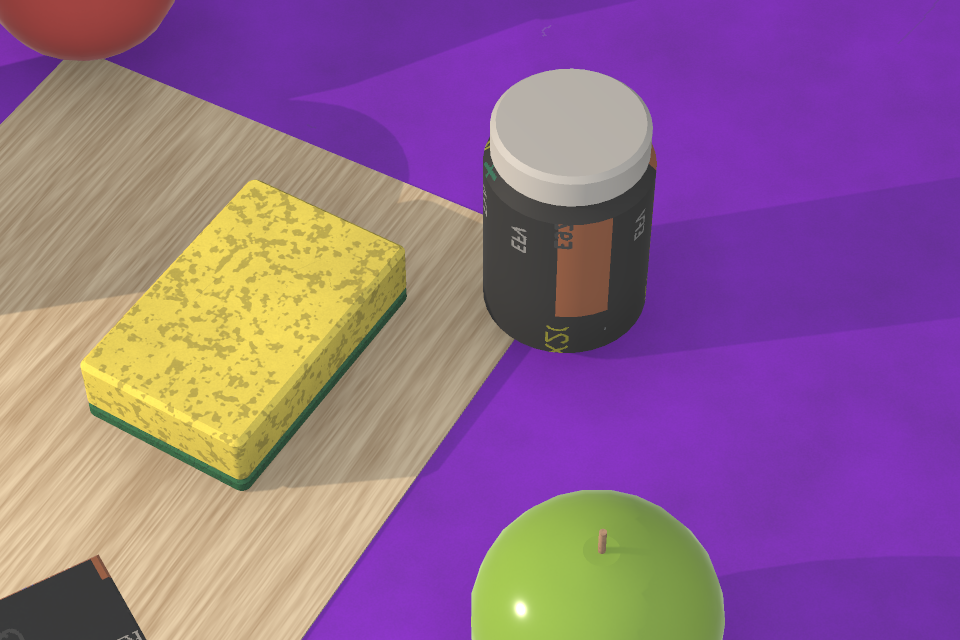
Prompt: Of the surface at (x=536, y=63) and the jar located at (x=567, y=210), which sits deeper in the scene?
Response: The surface at (x=536, y=63)

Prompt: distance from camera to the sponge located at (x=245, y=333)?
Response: 0.818 m

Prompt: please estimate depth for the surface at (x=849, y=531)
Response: 0.798 m

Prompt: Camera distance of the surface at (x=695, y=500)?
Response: 0.807 m

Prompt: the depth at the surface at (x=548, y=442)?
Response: 0.824 m

